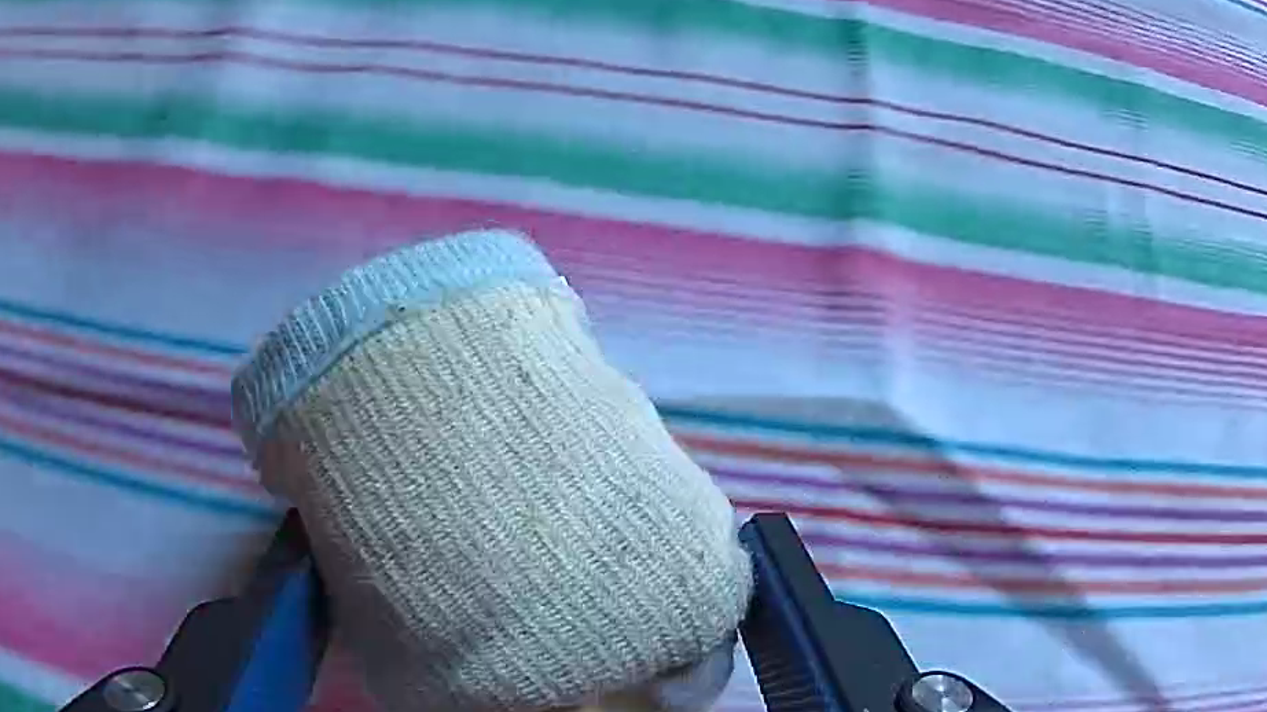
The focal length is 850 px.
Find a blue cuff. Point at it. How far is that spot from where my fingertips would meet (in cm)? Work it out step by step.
Where the fingertips would meet: pixel (542, 536), depth ~ 12.9 cm
Blue cuff: pixel (414, 289), depth ~ 11.2 cm
Ahead = object depth - fingertip depth = 11.2 - 12.9 = -1.7 cm
Right of the fingertips ~ -1.7 cm
Down from the fingertips ~ -3.8 cm
Total distance = sqrt(ahead**2 + right**2 + down**2) = sqrt((-1.7)**2 + (-1.7)**2 + (-3.8)**2) = 4.5 cm
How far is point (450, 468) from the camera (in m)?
0.101
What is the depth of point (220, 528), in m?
0.145
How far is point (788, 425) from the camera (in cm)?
14.9
